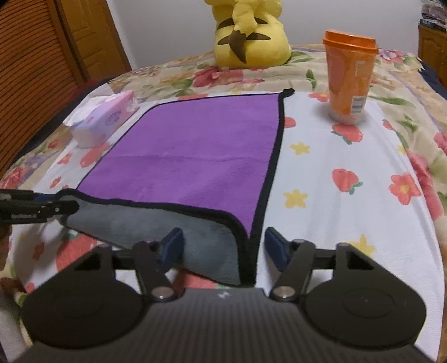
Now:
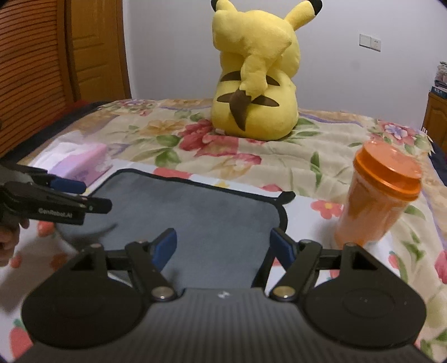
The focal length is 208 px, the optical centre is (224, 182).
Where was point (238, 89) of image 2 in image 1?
[233, 31]
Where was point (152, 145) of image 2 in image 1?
[169, 91]
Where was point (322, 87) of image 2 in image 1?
[313, 30]
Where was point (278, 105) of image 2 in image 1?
[269, 38]
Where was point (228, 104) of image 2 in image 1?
[227, 44]
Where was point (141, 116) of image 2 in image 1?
[152, 77]
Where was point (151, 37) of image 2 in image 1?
[140, 16]
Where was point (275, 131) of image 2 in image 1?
[272, 59]
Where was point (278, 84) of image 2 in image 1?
[267, 23]
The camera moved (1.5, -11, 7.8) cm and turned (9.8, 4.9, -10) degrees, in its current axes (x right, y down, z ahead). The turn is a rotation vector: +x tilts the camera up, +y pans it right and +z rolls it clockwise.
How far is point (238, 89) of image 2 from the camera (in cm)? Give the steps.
Same point in image 1: (233, 31)
Lens distortion: too large to triangulate
Estimated depth ≈ 43.8 cm
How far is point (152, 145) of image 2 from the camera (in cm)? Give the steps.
Same point in image 1: (169, 91)
Lens distortion: too large to triangulate
Estimated depth ≈ 51.6 cm
